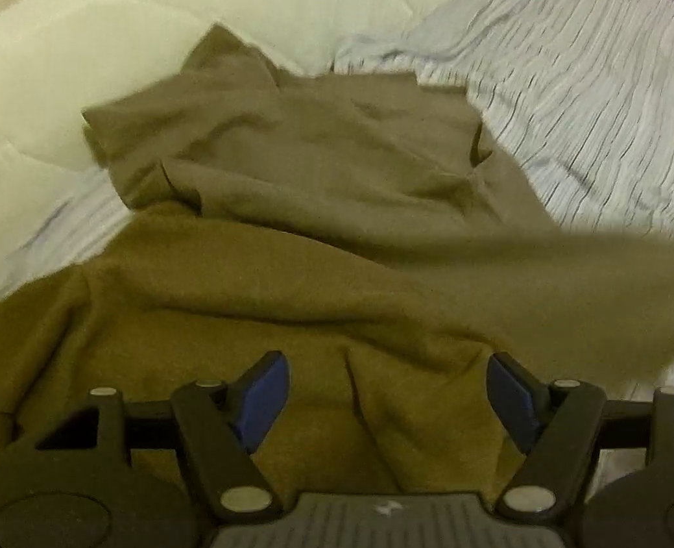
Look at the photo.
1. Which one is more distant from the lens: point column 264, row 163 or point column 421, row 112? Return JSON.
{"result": "point column 421, row 112"}
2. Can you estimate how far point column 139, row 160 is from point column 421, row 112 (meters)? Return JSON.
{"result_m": 0.250}
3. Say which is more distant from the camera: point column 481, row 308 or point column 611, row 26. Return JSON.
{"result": "point column 611, row 26"}
